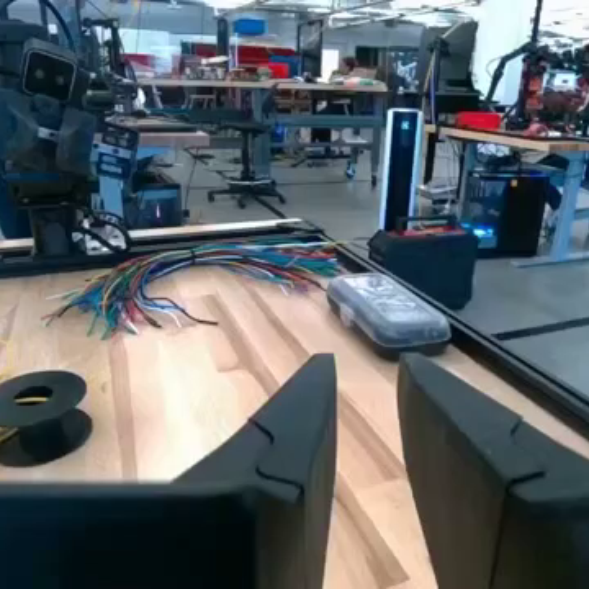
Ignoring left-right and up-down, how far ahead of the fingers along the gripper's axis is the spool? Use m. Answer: 0.208 meters
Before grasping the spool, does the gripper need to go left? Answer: yes
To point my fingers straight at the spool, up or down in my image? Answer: down
